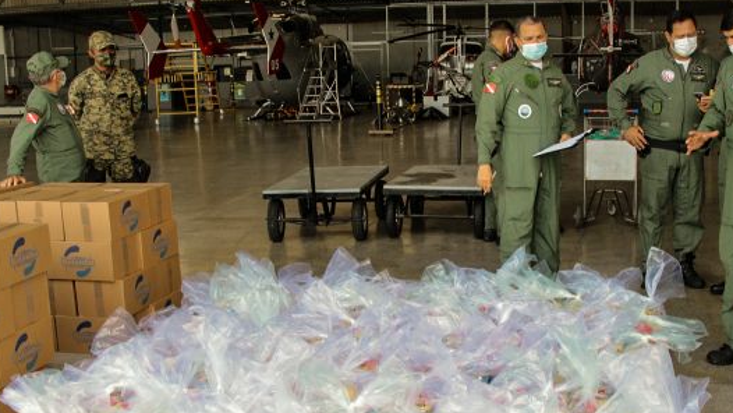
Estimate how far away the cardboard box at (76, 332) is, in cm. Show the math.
Edges: (53, 319), (106, 319)
True span ≈ 24.4 cm
Span in the image = 106 - 53 = 53 px
Focal length ≈ 800 px
Depth = focal length * true span / span in the image = 800 * 24.4 / 53 = 368.3 cm
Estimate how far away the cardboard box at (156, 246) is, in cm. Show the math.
Edges: (159, 224), (159, 265)
True span ≈ 20.6 cm
Span in the image = 265 - 224 = 41 px
Depth = focal length * true span / span in the image = 800 * 20.6 / 41 = 402.0 cm
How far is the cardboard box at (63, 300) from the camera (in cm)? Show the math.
Edges: (63, 280), (63, 316)
True span ≈ 16.7 cm
Span in the image = 316 - 280 = 36 px
Depth = focal length * true span / span in the image = 800 * 16.7 / 36 = 371.1 cm
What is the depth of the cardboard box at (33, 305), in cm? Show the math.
Edges: (46, 276), (16, 329)
True span ≈ 24.0 cm
Span in the image = sqrt((46 - 16)^2 + (329 - 276)^2) = 61 px
Depth = focal length * true span / span in the image = 800 * 24.0 / 61 = 314.8 cm
